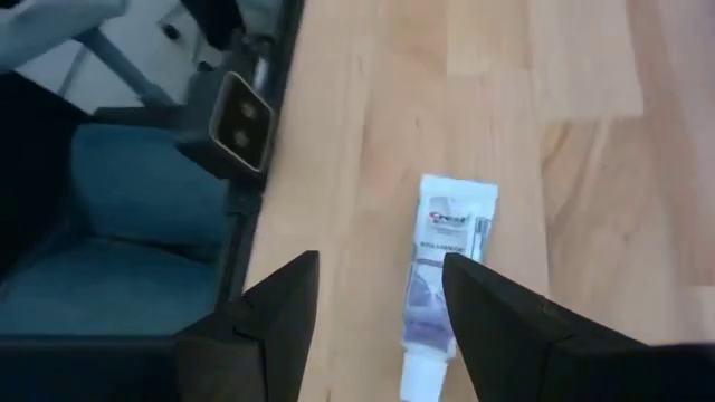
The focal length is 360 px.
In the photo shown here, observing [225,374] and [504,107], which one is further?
[504,107]

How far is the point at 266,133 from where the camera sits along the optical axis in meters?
0.212

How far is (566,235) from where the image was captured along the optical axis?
6.25 inches

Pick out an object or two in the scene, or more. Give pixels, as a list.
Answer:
- tube (441, 280)

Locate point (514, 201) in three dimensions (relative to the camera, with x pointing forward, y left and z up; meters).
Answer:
(0.170, -0.076, 0.001)

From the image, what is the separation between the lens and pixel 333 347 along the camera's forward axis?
171 millimetres

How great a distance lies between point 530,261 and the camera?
159 millimetres

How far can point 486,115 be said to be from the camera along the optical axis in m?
0.191

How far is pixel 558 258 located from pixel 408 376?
82mm

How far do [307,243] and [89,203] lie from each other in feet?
1.011

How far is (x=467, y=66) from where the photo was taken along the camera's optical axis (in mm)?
206

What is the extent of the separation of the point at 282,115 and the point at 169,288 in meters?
0.190

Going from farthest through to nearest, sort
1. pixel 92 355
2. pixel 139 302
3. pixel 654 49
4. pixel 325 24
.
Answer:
1. pixel 139 302
2. pixel 325 24
3. pixel 654 49
4. pixel 92 355

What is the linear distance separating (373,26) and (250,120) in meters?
0.108

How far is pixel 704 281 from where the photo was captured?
0.138m

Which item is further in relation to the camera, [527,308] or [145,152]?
[145,152]

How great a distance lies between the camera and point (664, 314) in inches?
5.45

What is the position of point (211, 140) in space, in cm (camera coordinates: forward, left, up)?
(17.5, 6.9, 3.1)
